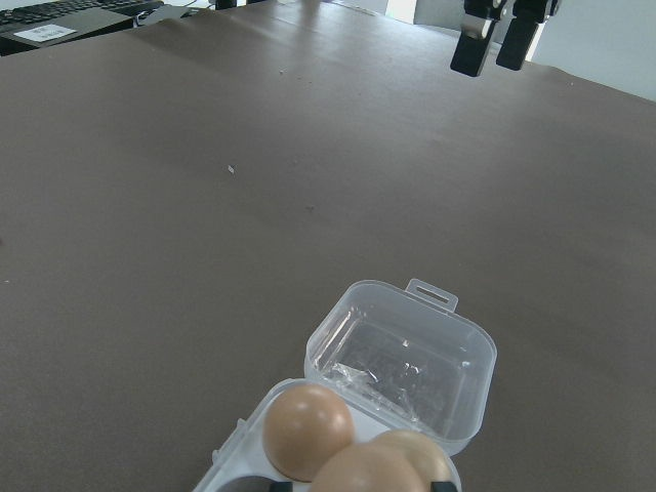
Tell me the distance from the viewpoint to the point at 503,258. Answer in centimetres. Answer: Around 42.2 centimeters.
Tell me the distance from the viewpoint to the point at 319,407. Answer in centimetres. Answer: Around 20.4 centimeters.
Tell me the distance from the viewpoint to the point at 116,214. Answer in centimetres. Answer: Around 37.7 centimeters.
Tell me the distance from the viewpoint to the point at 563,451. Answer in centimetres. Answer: Around 28.1 centimeters.
